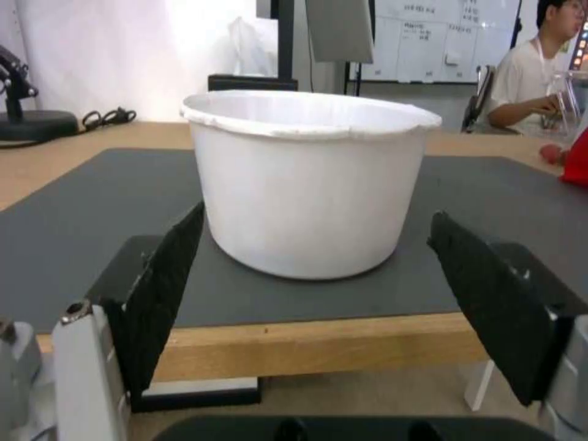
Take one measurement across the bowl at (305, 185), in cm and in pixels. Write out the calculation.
True size ~ 18.0 cm
Opposite edges: (199, 176), (411, 195)
Size in pixels = sqrt((411 - 199)**2 + (195 - 176)**2) = 213 px
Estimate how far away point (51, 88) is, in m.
0.735
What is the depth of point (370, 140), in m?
0.201
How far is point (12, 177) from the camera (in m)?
0.403
